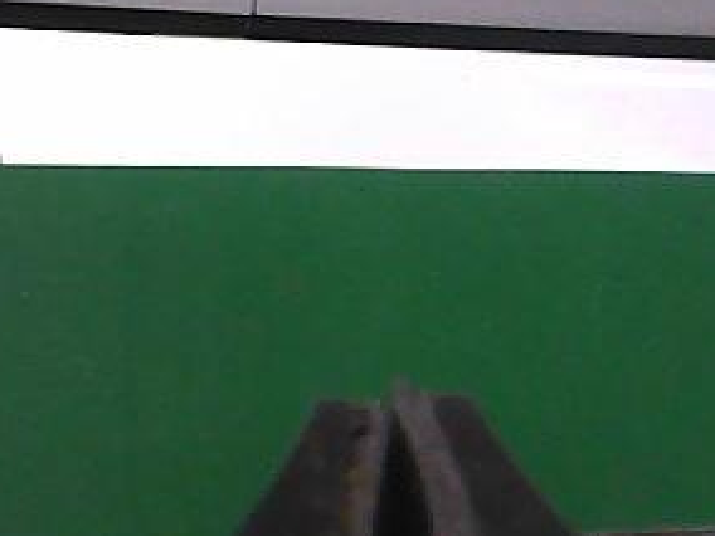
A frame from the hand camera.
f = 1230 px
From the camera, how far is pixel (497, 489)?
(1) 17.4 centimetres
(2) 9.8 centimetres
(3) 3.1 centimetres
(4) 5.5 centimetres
(2) 9.8 centimetres
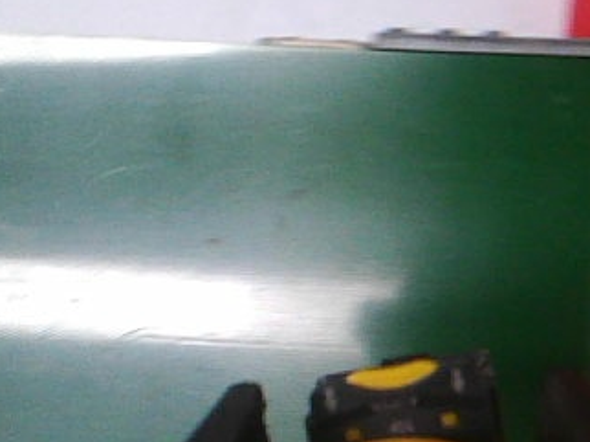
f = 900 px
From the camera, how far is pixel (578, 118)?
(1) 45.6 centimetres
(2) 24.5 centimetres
(2) 24.5 centimetres
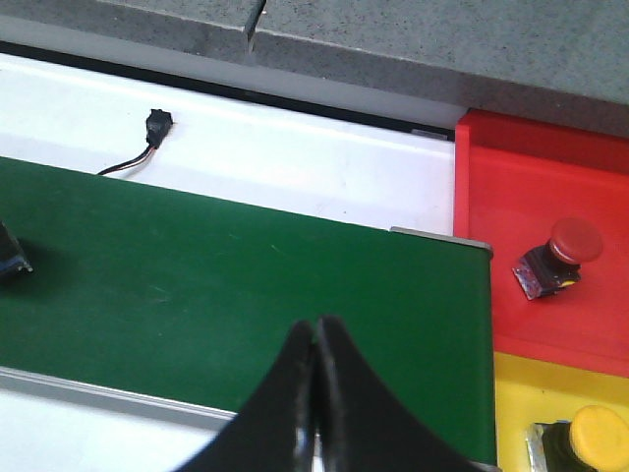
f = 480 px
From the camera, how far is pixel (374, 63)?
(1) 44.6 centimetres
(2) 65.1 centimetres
(1) 44.6 centimetres
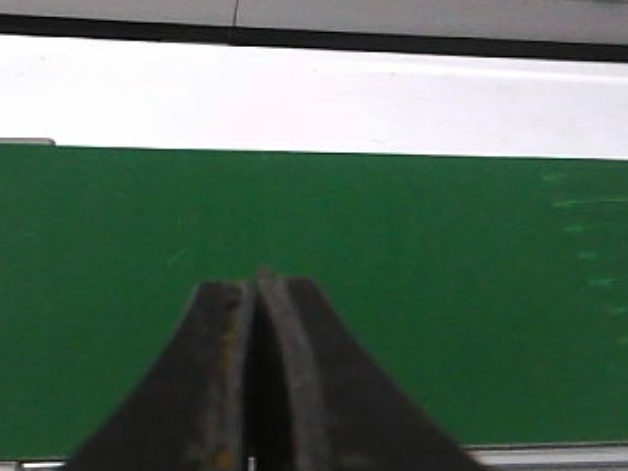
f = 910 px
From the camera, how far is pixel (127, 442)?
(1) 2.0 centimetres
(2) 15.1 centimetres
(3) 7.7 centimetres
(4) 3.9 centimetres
(3) 7.7 centimetres
